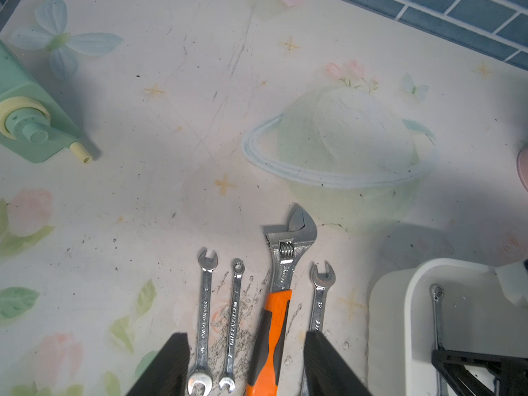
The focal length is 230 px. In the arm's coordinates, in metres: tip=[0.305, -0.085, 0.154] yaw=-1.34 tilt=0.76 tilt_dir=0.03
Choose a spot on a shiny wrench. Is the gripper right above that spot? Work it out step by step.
Shiny wrench: pixel (226, 380)
Going straight down, the gripper lands at: (219, 297)
Error right in the picture ≈ 0.009 m
Error up in the picture ≈ -0.068 m
Picture right, in the arm's axes = (cos(yaw), sin(yaw)) = (cos(-1.34), sin(-1.34)) = (0.229, -0.973)
Picture up, in the arm's axes = (-sin(yaw), cos(yaw)) = (0.973, 0.229)
Move = error right × picture right + error up × picture up = 0.009 × (0.229, -0.973) + (-0.068) × (0.973, 0.229) = (-0.064, -0.024) m
Target = tip + move = (0.305, -0.085) + (-0.064, -0.024) = (0.241, -0.109) m
Length of the move = √((-0.064)² + (-0.024)²) = 0.068 m
Lined up (within 0.02 m)? 0.068 ≥ 0.02, so no
